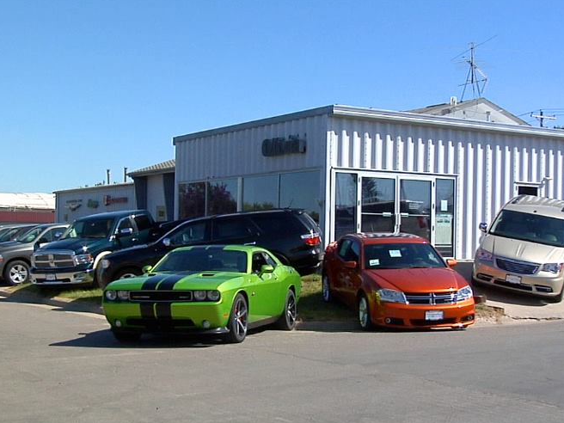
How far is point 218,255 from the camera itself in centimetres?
1306

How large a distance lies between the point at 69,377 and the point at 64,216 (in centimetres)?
3708

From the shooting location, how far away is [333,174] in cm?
2116

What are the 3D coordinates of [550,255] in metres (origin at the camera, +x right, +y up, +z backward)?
(5.94, -0.98, -17.72)

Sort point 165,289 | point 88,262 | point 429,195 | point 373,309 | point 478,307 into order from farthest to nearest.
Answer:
point 429,195
point 88,262
point 478,307
point 373,309
point 165,289

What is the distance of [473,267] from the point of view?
1887 cm

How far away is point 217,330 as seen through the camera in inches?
448

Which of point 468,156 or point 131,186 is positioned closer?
point 468,156

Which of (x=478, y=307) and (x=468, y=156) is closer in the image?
(x=478, y=307)

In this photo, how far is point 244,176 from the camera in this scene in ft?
80.3

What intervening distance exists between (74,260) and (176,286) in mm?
8531

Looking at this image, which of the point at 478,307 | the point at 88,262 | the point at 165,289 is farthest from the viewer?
the point at 88,262

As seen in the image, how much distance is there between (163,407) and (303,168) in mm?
14778

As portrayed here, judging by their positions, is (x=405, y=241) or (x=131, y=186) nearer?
(x=405, y=241)

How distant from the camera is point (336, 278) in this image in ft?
52.2

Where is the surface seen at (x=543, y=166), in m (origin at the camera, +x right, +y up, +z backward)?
(8.14, 1.40, -24.92)

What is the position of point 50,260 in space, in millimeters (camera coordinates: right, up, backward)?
(-5665, -1188, -19150)

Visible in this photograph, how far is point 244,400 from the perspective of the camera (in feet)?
25.7

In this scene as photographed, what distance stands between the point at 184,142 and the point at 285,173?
621 centimetres

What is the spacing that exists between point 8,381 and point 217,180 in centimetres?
1727

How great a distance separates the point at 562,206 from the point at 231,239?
8.32m

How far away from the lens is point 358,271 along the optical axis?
48.3 feet

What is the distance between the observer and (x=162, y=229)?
68.7 ft
